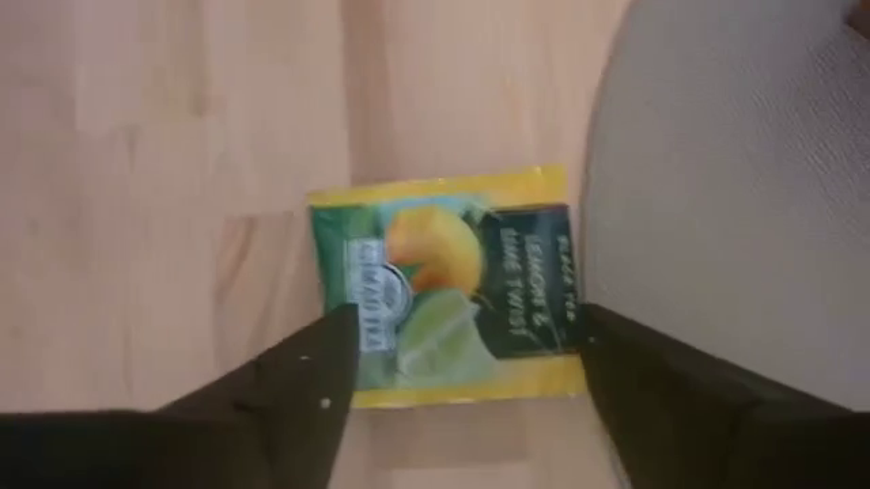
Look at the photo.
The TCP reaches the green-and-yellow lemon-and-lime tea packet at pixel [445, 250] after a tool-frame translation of 0.7 centimeters to the left, 1.6 centimeters up and 0.7 centimeters forward.
